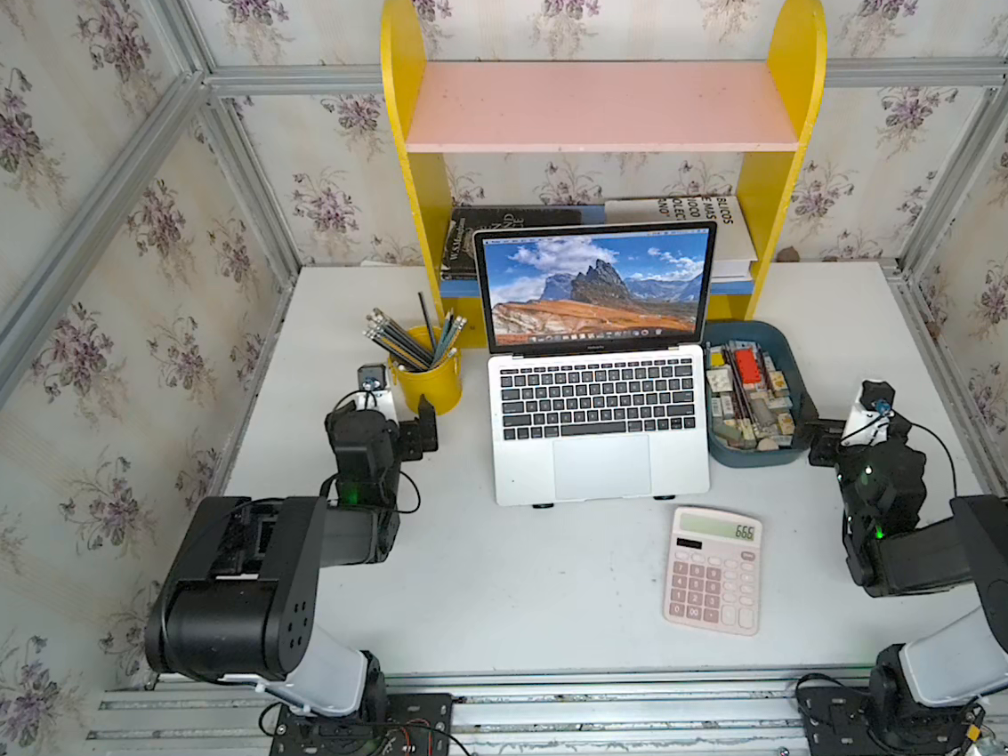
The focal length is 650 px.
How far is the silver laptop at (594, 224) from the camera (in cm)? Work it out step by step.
Opposite edges: (474, 229), (714, 219)
Real size ≈ 29.3 cm
Size in the image = √((714 - 474)² + (229 - 219)²) = 240 px
Distance from the camera = focal length · real size / size in the image = 650 · 29.3 / 240 = 79.4 cm
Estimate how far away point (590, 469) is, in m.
0.920
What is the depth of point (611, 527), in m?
0.905
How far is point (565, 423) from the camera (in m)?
0.916
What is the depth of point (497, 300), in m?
0.847
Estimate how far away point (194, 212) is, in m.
0.962
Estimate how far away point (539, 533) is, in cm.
90.7
